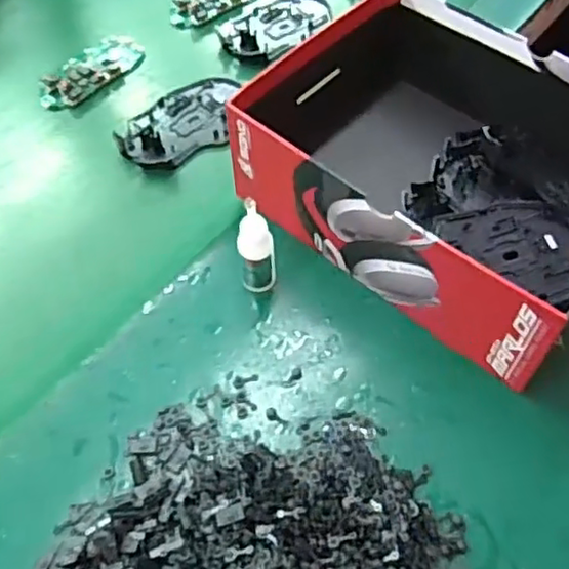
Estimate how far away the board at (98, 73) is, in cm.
56.8
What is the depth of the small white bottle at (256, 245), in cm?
40.8
